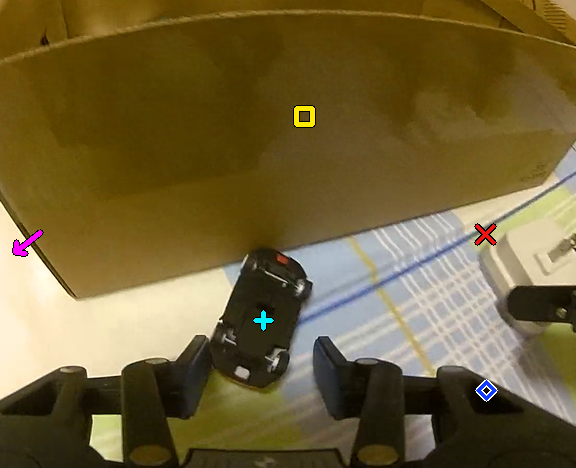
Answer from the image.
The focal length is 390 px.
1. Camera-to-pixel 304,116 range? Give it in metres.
Approximately 0.120 metres.
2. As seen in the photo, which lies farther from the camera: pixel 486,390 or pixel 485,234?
Pixel 485,234.
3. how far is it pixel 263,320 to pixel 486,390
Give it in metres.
Approximately 0.091 metres.
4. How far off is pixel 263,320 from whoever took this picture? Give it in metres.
Approximately 0.150 metres.
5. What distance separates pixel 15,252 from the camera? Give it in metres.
Approximately 0.171 metres.
